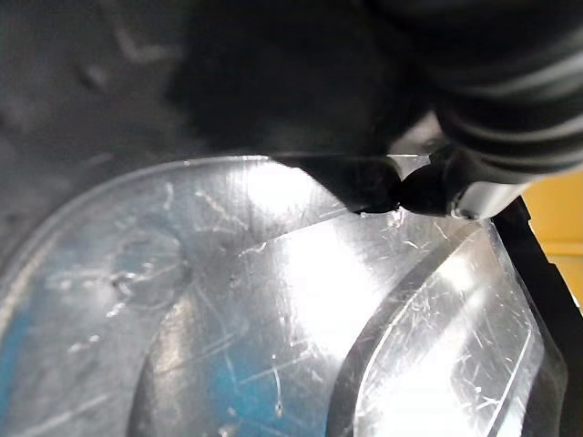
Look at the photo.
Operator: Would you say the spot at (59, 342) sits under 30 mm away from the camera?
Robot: No.
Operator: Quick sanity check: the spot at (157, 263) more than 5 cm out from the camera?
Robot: Yes.
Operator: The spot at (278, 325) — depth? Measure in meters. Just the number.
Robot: 0.096
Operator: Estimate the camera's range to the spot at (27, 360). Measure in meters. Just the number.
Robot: 0.062
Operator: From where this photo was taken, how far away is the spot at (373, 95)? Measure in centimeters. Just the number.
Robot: 8.1
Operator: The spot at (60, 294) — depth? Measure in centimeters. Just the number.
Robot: 6.8
